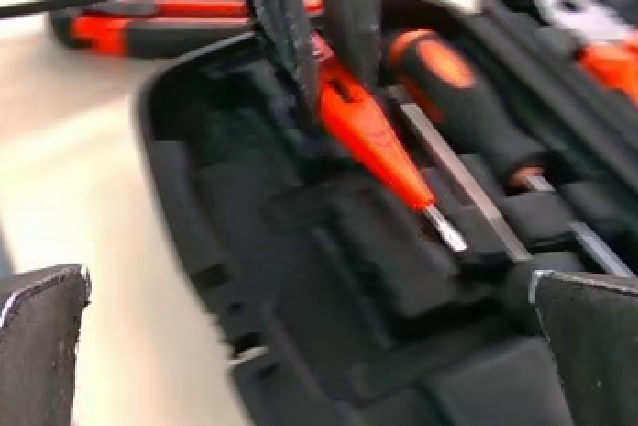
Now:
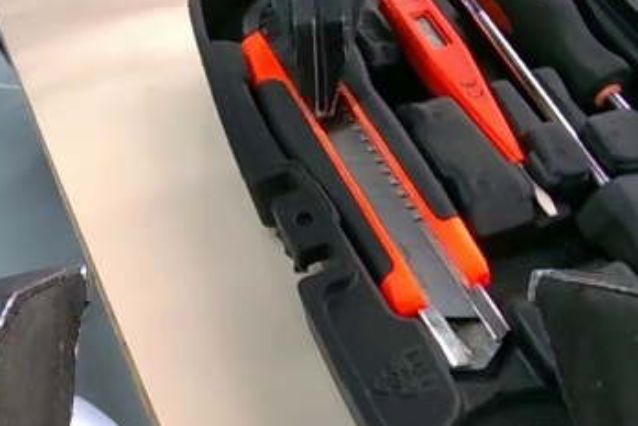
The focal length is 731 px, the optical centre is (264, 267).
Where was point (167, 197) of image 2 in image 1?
[118, 289]
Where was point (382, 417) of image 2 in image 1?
out of view
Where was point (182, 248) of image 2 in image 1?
[130, 338]
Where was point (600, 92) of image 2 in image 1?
[515, 175]
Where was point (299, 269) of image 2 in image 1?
[232, 356]
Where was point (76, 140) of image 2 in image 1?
[33, 238]
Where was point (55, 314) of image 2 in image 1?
on the gripper
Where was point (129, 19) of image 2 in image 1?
[85, 120]
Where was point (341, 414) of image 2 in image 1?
out of view
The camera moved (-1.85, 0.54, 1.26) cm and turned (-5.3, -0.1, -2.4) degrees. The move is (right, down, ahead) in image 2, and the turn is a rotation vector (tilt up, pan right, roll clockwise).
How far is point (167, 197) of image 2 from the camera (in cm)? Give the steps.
Same point in image 1: (118, 289)
Lens distortion: small
With the camera's turn undone = (118, 289) rotated by (5.3, 0.1, 2.4) degrees = (120, 215)
Parallax in x = 120 − 167 = -47 px
Pixels from centre = 120 − 264 = -144 px
Depth = (focal length × move right − pixels from centre × move ahead) / parallax = (731 × (-1.85) − (-144) × 1.26) / (-47) = (-1352.35 − (-181.44)) / (-47) = -1170.91 / (-47) = 24.9 cm
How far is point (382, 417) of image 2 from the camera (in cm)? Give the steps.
Same point in image 1: out of view, so can't triangulate
Depth ≈ 17.1 cm
